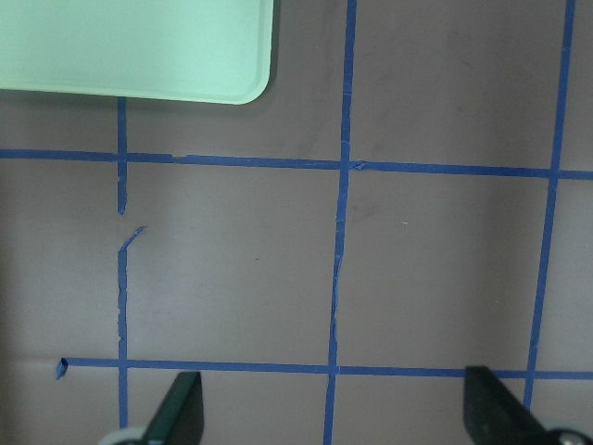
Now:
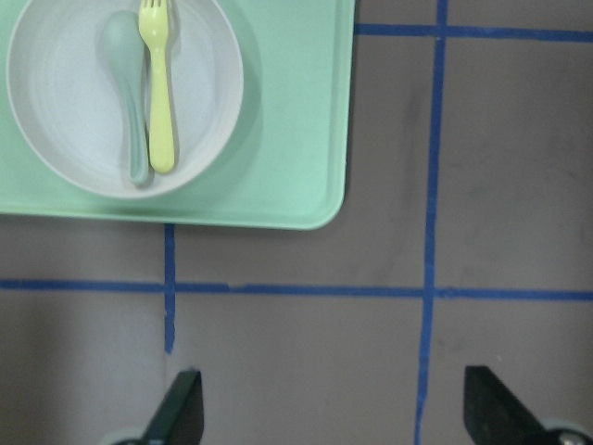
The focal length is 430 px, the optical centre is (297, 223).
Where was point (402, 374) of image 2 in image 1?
[322, 236]
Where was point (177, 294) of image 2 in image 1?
[128, 163]
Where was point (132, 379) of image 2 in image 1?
[89, 238]
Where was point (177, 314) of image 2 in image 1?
[128, 181]
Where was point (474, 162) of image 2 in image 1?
[384, 51]
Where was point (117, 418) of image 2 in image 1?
[77, 272]
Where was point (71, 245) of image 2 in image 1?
[36, 118]
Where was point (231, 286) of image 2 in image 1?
[175, 157]
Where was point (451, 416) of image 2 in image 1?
[364, 274]
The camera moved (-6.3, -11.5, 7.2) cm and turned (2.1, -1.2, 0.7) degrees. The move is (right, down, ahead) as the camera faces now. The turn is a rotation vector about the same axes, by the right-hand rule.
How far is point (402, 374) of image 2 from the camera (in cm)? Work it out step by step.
Match in image 1: (322, 236)
Lens distortion: small
Without the rotation = (322, 236) rotated by (-2.1, 1.2, -0.7) degrees = (331, 251)
Parallax in y = 251 - 374 = -123 px
Pixels from centre = 251 - 223 = 28 px
Depth = (focal length * move down - pixels from centre * move ahead) / parallax = (430 * (-11.5) - 28 * 7.2) / (-123) = (-4945 - 201.6) / (-123) = -5146.6 / (-123) = 41.8 cm
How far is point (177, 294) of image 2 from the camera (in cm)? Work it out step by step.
Match in image 1: (128, 163)
Lens distortion: small
Without the rotation = (128, 163) rotated by (-2.1, 1.2, -0.7) degrees = (138, 181)
Parallax in y = 181 - 294 = -113 px
Pixels from centre = 181 - 223 = -42 px
Depth = (focal length * move down - pixels from centre * move ahead) / parallax = (430 * (-11.5) - (-42) * 7.2) / (-113) = (-4945 - (-302.4)) / (-113) = -4642.6 / (-113) = 41.1 cm
